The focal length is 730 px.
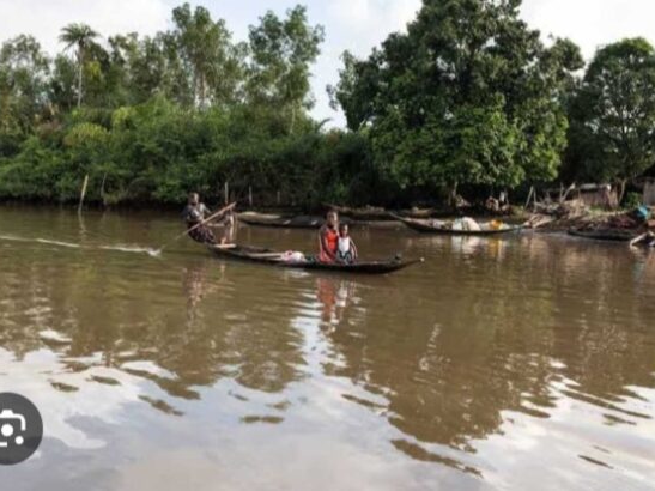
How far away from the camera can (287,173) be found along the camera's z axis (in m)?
33.3

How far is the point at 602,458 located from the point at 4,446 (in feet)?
14.0

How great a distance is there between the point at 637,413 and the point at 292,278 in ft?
25.2

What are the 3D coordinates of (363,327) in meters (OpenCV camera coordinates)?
(0.46, 1.05, 9.32)

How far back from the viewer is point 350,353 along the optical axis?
7942 millimetres

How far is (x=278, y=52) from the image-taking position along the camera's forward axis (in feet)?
120

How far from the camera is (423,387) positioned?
6745 millimetres

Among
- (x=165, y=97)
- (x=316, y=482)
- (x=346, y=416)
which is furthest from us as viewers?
(x=165, y=97)

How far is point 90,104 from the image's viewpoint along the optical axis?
1672 inches

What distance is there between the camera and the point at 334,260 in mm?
13770

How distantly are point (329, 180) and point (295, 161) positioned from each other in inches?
74.1

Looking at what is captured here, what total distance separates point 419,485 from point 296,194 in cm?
2855

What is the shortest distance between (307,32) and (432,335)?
2988 centimetres

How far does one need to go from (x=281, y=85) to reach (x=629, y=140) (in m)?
16.6

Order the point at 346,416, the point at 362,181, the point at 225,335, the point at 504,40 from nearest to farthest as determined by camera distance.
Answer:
the point at 346,416 < the point at 225,335 < the point at 504,40 < the point at 362,181

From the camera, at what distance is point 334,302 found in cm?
1103

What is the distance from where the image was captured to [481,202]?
3037 cm

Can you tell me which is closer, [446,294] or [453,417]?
[453,417]

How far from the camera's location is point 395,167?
90.3 feet

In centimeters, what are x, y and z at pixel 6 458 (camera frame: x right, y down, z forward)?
(-217, 144, 500)

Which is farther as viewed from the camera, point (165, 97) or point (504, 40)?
point (165, 97)

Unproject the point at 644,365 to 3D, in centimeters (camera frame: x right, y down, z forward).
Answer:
(348, 132, 786)

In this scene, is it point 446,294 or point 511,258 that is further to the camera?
point 511,258
